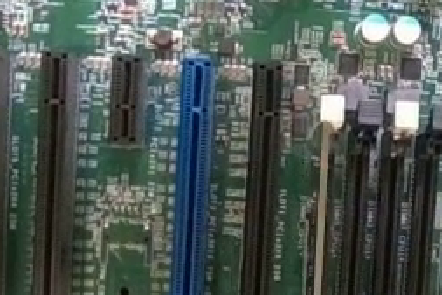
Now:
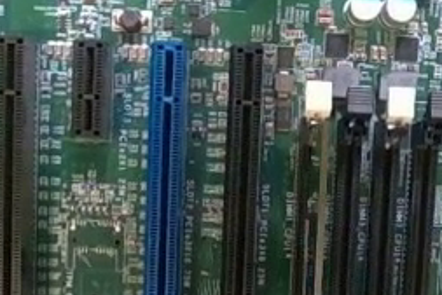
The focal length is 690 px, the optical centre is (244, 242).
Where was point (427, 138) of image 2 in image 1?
[429, 148]
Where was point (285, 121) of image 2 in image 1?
[301, 131]
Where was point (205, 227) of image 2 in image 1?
[226, 227]
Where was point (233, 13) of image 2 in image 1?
[255, 33]
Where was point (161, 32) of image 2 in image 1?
[190, 49]
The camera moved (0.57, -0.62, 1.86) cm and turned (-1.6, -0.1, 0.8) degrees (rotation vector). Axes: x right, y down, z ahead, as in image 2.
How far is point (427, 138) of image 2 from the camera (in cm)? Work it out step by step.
Match in image 1: (429, 148)
Lens distortion: small
Corrected for the turn = (429, 148) rotated by (1.6, 0.1, -0.8) degrees = (430, 126)
Shift in y = 126 - 138 = -12 px
Pixels from centre = 126 - 242 = -116 px
Depth = (focal length * move down - pixels from centre * move ahead) / shift = (690 * (-0.62) - (-116) * 1.86) / (-12) = (-427.8 - (-215.76)) / (-12) = -212.04 / (-12) = 17.7 cm
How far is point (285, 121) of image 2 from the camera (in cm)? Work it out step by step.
Match in image 1: (301, 131)
Lens distortion: small
Corrected for the turn = (301, 131) rotated by (1.6, 0.1, -0.8) degrees = (301, 110)
Shift in x = 301 - 285 = 16 px
Pixels from centre = 301 - 244 = 57 px
Depth = (focal length * move right - pixels from centre * move ahead) / shift = (690 * 0.57 - 57 * 1.86) / 16 = (393.3 - 106.02) / 16 = 287.28 / 16 = 18.0 cm
